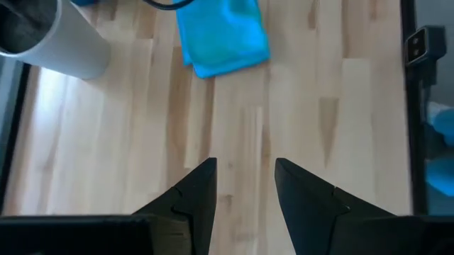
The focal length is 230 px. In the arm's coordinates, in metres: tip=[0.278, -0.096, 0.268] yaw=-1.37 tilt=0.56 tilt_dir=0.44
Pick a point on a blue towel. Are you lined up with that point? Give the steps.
Blue towel: pixel (223, 35)
Spot straight below the gripper: (260, 172)
Offset right in the image ≈ -0.057 m
Offset up in the image ≈ 0.238 m
Image right, in the arm's axes = (cos(yaw), sin(yaw)) = (cos(-1.37), sin(-1.37)) = (0.199, -0.980)
Image up, in the arm's axes = (-sin(yaw), cos(yaw)) = (0.980, 0.199)
Move = offset right · image right + offset up · image up = -0.057 · (0.199, -0.980) + 0.238 · (0.980, 0.199) = (0.222, 0.103) m
New position = tip + move = (0.278, -0.096) + (0.222, 0.103) = (0.500, 0.007) m
Distance to move = √(0.222² + 0.103²) = 0.245 m
Lined up (within 0.02 m)? 0.245 ≥ 0.02, so no
